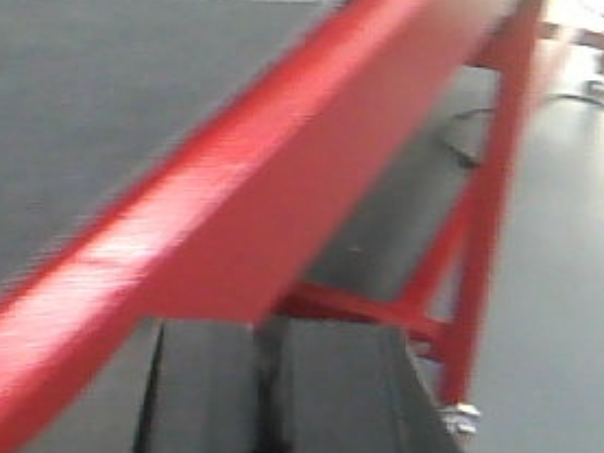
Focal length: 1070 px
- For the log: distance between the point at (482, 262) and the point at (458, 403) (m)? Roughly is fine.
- 0.23 meters
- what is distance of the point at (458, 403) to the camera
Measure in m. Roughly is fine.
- 1.48 meters
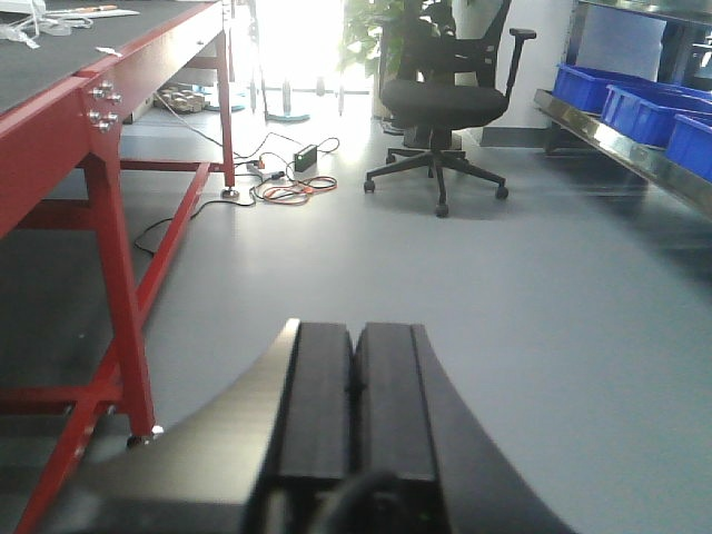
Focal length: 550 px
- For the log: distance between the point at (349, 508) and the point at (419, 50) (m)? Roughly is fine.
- 2.85 meters
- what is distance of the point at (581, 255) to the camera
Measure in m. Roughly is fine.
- 2.14 meters
